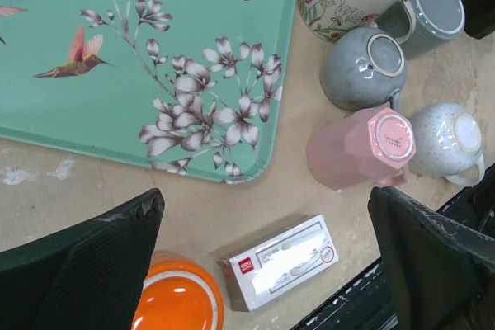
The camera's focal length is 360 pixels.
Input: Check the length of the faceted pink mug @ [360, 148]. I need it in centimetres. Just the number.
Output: 12.5
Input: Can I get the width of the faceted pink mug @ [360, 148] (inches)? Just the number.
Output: 2.8
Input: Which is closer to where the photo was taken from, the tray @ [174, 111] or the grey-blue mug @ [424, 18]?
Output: tray
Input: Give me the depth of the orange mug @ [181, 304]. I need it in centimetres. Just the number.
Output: 25.9
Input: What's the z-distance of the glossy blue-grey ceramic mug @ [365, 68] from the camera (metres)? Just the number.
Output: 0.395
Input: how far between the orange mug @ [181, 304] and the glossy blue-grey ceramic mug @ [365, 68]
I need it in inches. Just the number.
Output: 11.5
